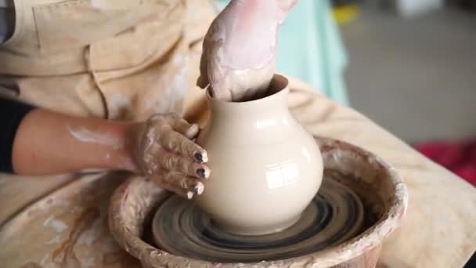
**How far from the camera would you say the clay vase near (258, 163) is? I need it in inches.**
About 42.5 inches.

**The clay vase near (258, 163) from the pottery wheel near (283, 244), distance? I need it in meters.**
About 0.102 meters.

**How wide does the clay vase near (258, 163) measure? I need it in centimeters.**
About 13.0 centimeters.

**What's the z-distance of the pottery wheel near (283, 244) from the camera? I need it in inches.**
About 43.4 inches.

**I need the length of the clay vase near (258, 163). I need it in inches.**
About 7.2 inches.

